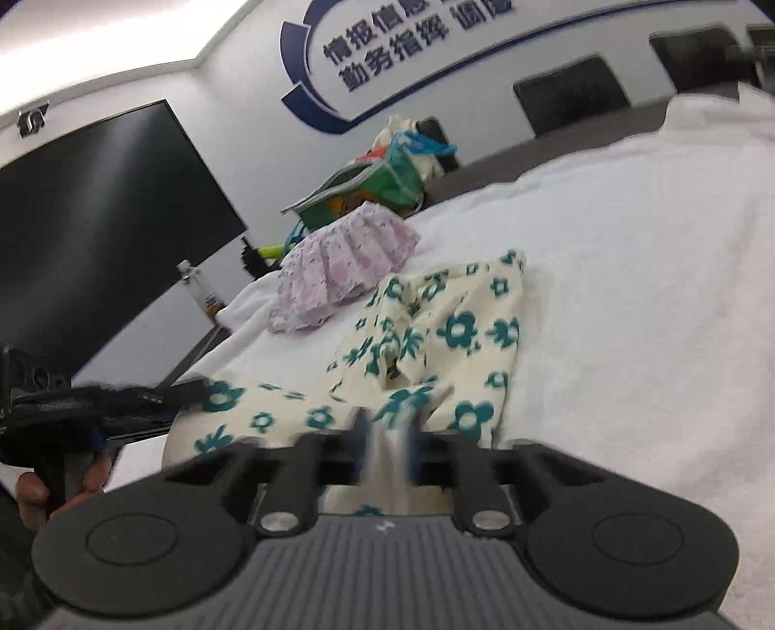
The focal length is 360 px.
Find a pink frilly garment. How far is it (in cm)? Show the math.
Pixel: (343, 259)
Edge pixels: (278, 306), (401, 219)
Size in the image = √((401 - 278)² + (306 - 219)²) = 151 px
Real size ≈ 20.6 cm
Distance from the camera = focal length · real size / size in the image = 360 · 20.6 / 151 = 49.1 cm
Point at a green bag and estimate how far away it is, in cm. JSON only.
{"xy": [391, 182], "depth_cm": 73.0}
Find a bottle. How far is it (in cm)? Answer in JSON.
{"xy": [192, 276], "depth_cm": 84.9}
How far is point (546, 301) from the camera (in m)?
0.25
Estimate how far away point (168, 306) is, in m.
2.02
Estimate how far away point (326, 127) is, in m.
2.51
